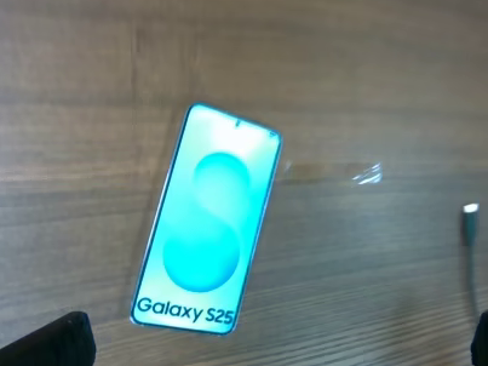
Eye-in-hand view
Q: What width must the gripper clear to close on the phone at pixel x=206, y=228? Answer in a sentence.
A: To grasp the phone at pixel x=206, y=228, the gripper must open about 0.069 metres.
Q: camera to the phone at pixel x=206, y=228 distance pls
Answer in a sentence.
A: The z-distance from the camera to the phone at pixel x=206, y=228 is 0.261 metres.
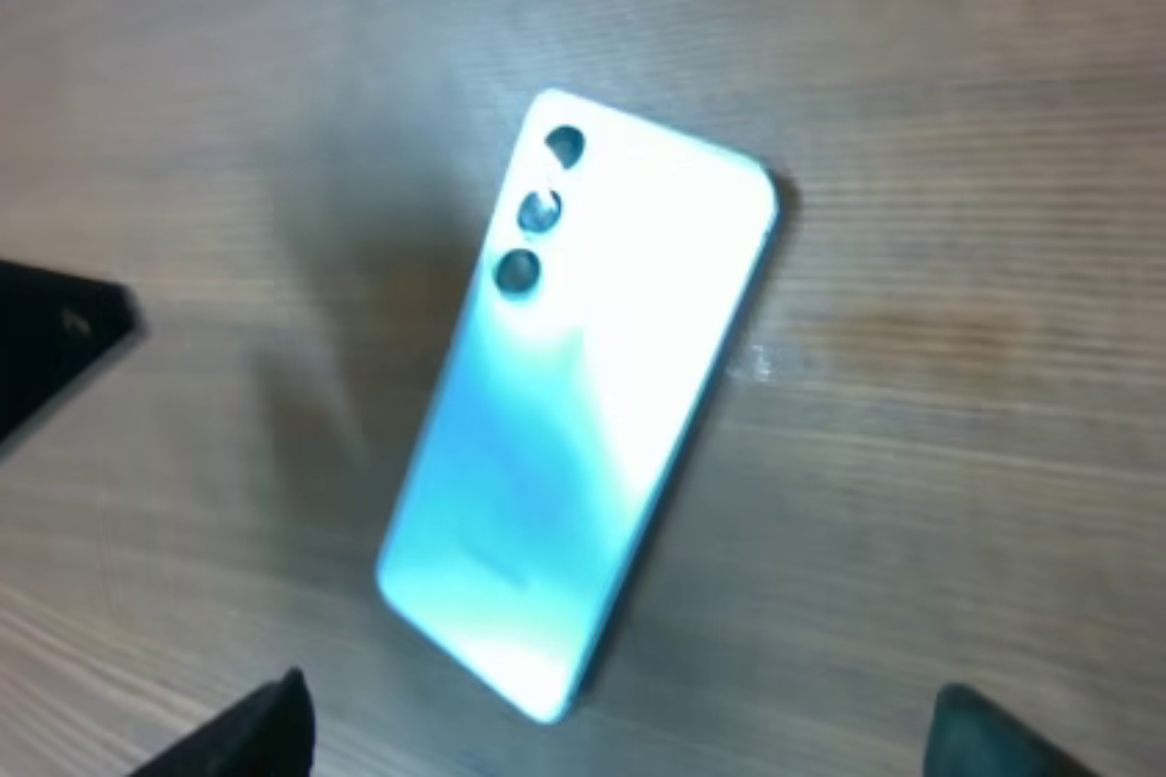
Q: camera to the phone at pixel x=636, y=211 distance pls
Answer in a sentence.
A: The z-distance from the camera to the phone at pixel x=636, y=211 is 0.213 metres.
